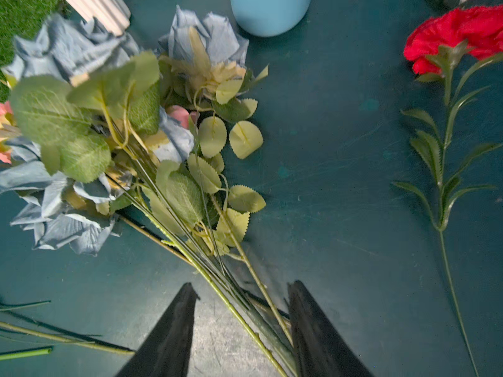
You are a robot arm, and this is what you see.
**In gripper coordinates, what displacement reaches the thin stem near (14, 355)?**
Shift 26.4 centimeters to the left, 19.9 centimeters down and 7.1 centimeters forward.

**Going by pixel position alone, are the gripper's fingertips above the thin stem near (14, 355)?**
Yes.

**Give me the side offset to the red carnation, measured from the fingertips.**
Maybe 20.9 centimeters to the right.

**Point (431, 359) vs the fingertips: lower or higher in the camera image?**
In the camera image, point (431, 359) appears lower than the fingertips.

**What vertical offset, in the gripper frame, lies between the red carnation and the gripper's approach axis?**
You need 11.6 centimeters up.

